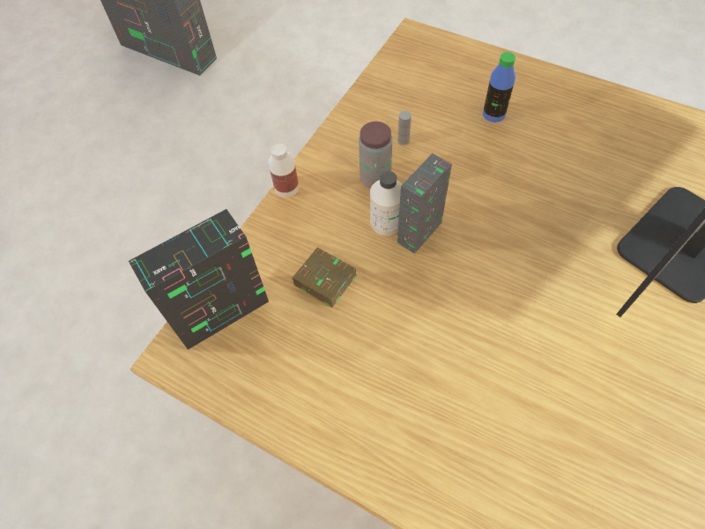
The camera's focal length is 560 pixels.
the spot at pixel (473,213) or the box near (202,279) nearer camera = The box near (202,279)
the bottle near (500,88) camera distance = 1148mm
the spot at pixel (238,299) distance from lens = 952mm
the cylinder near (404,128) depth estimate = 1160mm
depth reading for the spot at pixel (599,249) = 1052mm
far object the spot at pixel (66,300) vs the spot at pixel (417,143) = The spot at pixel (66,300)
